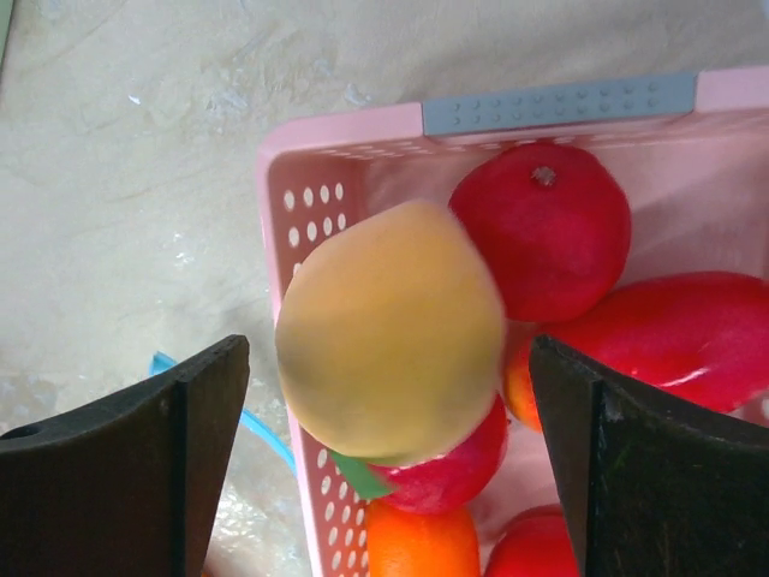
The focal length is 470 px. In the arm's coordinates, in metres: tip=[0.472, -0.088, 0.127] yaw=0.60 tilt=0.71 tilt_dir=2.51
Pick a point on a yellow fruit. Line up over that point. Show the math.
Yellow fruit: at (389, 331)
Where the gripper would land: (388, 344)
Offset right in the picture ≈ 0.001 m
Offset up in the picture ≈ 0.004 m
Picture right, in the arm's axes = (cos(yaw), sin(yaw)) = (cos(0.60), sin(0.60)) = (0.825, 0.565)
Picture up, in the arm's axes = (-sin(yaw), cos(yaw)) = (-0.565, 0.825)
Move = offset right × picture right + offset up × picture up = 0.001 × (0.825, 0.565) + 0.004 × (-0.565, 0.825) = (-0.001, 0.004) m
Target = tip + move = (0.472, -0.088) + (-0.001, 0.004) = (0.471, -0.084) m
Distance to move = √((-0.001)² + 0.004²) = 0.004 m
Lined up before the move (within 0.02 m)? 0.004 < 0.02, so yes
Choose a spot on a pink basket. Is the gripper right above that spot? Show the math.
Pink basket: at (288, 158)
Where the gripper would land: (388, 344)
Offset right in the picture ≈ -0.047 m
Offset up in the picture ≈ 0.059 m
Picture right, in the arm's axes = (cos(yaw), sin(yaw)) = (cos(0.60), sin(0.60)) = (0.825, 0.565)
Picture up, in the arm's axes = (-sin(yaw), cos(yaw)) = (-0.565, 0.825)
Move = offset right × picture right + offset up × picture up = -0.047 × (0.825, 0.565) + 0.059 × (-0.565, 0.825) = (-0.072, 0.022) m
Target = tip + move = (0.472, -0.088) + (-0.072, 0.022) = (0.400, -0.066) m
Distance to move = √((-0.072)² + 0.022²) = 0.075 m
Lined up (within 0.02 m)? 0.075 ≥ 0.02, so no
